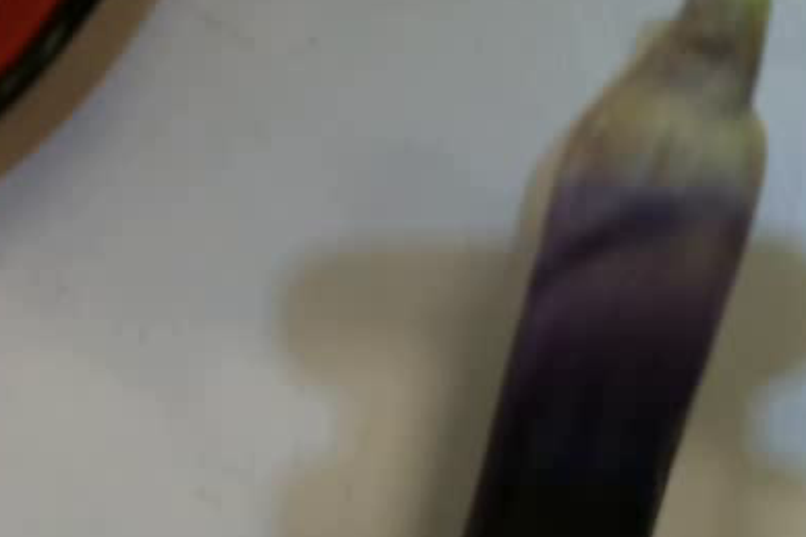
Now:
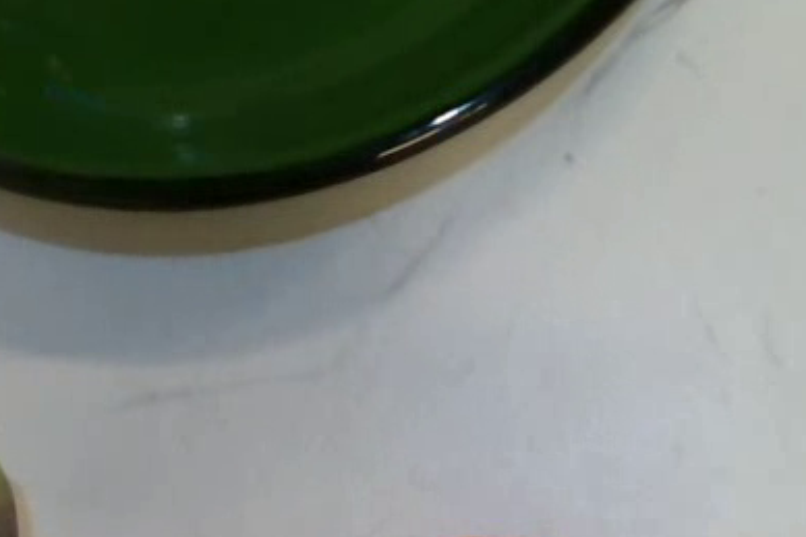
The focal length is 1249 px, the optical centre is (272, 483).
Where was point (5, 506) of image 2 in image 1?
[758, 32]
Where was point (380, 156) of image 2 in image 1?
out of view
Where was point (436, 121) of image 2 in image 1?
out of view
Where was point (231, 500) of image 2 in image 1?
out of view
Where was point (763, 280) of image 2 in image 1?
out of view
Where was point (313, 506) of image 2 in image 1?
out of view
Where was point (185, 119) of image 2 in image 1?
out of view
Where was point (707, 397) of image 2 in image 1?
out of view
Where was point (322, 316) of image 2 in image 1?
out of view
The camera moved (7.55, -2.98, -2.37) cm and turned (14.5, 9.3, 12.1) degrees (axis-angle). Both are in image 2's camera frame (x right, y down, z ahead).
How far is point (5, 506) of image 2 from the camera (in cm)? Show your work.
In image 1: (758, 32)
Lens distortion: small
Corrected for the turn = (758, 32) rotated by (-14.5, -9.3, -12.1) degrees = (453, 315)
Disparity in x = 453 - 5 = 448 px
Pixels from centre = 453 - 272 = 181 px
Depth = (focal length * move right - pixels from centre * move ahead) / disparity = (1249 * 7.55 - 181 * (-2.37)) / 448 = (9429.95 - (-428.97)) / 448 = 9858.92 / 448 = 22.0 cm
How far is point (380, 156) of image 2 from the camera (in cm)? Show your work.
In image 1: out of view, so can't triangulate
Depth by eye ≈ 21.8 cm
